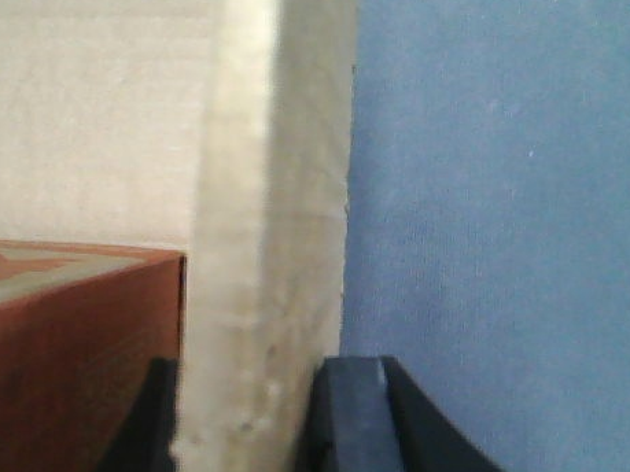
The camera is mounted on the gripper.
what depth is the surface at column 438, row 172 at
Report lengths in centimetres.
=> 53.7 cm.
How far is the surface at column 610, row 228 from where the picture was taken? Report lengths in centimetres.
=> 51.1 cm.
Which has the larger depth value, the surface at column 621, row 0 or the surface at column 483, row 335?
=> The surface at column 621, row 0.
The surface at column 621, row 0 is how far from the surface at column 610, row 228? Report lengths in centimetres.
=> 22.4 cm.
